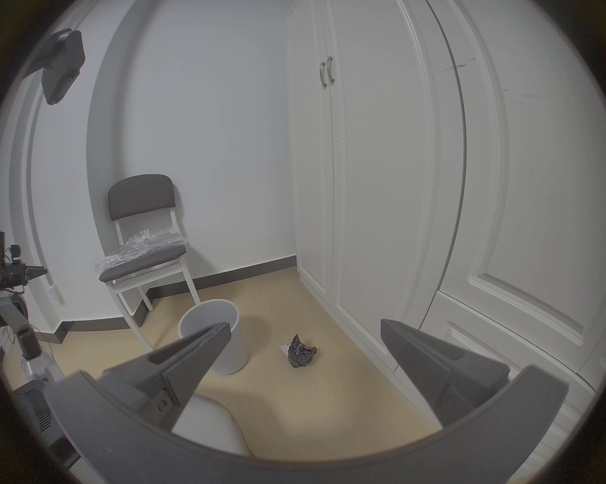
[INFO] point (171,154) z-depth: 71 cm
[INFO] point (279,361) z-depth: 57 cm
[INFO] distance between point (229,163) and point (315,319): 101 cm
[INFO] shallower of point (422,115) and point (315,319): Point (422,115)
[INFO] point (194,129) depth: 72 cm
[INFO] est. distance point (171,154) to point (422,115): 113 cm
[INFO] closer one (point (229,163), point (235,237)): Point (229,163)
